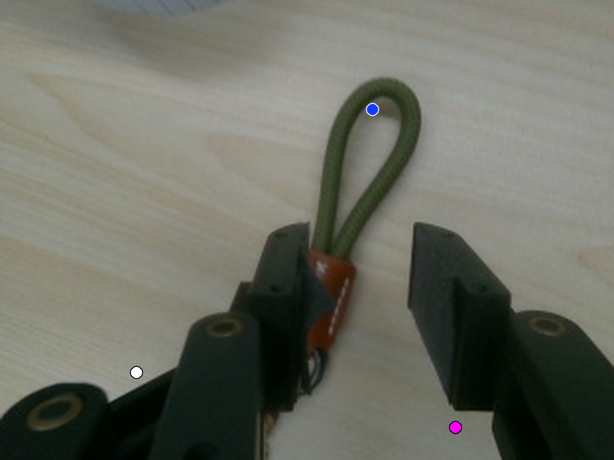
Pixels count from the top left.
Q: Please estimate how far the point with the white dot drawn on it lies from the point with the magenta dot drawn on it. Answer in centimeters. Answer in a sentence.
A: The distance is about 13.3 cm.
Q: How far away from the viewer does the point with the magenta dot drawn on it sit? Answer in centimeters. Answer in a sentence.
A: That's 16.4 cm.
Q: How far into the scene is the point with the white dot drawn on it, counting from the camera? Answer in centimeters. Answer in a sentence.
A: I'd estimate 18.5 cm.
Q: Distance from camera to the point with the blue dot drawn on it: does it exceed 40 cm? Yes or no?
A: no
